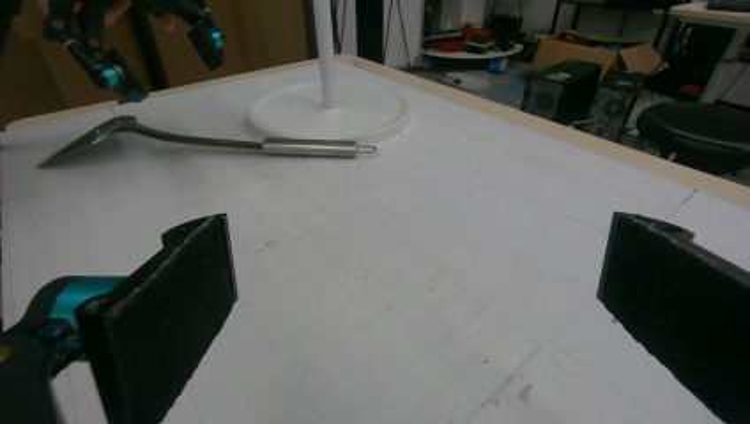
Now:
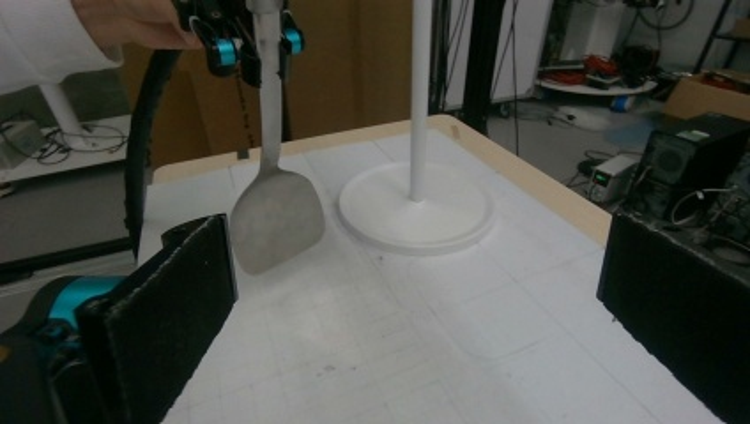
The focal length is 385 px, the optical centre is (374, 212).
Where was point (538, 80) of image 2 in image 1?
[424, 49]
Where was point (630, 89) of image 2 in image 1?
[503, 52]
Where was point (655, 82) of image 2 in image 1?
[521, 44]
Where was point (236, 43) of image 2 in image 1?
moved
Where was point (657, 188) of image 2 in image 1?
hidden
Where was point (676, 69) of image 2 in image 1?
[536, 33]
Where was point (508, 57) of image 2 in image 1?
[393, 27]
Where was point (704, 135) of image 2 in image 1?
[567, 75]
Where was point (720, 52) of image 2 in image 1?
[567, 15]
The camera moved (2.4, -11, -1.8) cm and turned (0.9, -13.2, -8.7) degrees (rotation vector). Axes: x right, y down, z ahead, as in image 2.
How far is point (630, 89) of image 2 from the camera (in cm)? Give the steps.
Same point in image 1: (503, 52)
Lens distortion: small
Corrected for the turn = (503, 52) rotated by (-0.9, 13.2, 8.7) degrees = (637, 71)
Disparity in y = 71 - 89 = -18 px
Pixels from centre = 71 - 212 = -141 px
Depth = (focal length * move down - pixels from centre * move ahead) / disparity = (385 * (-11) - (-141) * (-1.8)) / (-18) = (-4235 - 253.8) / (-18) = -4488.8 / (-18) = 249.4 cm
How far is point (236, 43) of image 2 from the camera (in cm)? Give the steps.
Same point in image 1: it moved, so can't triangulate
Depth ≈ 23.8 cm
